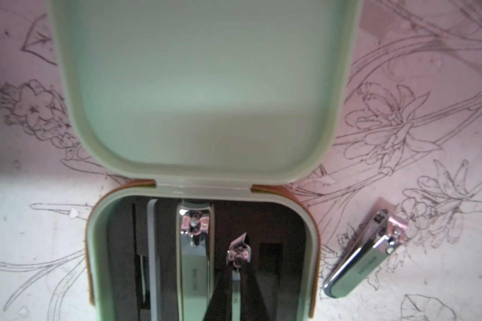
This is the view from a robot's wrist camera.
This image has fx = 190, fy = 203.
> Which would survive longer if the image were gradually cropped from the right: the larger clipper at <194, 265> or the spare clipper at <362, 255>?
the larger clipper
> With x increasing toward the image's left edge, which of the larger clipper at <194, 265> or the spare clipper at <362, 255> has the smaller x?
the spare clipper
